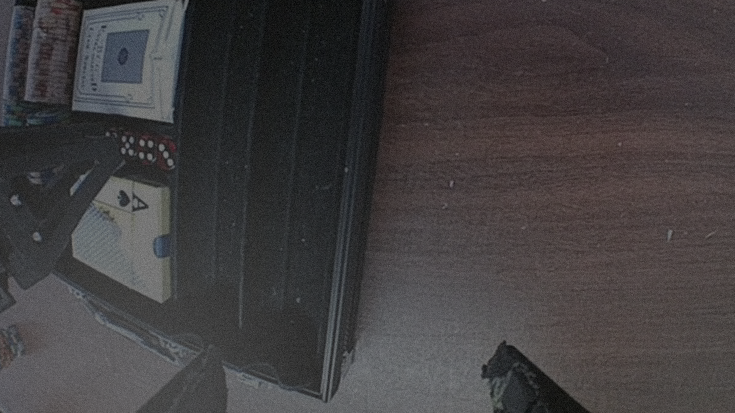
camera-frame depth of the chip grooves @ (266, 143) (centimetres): 18.8
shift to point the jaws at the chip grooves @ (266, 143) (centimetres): left 4.1; up 1.6
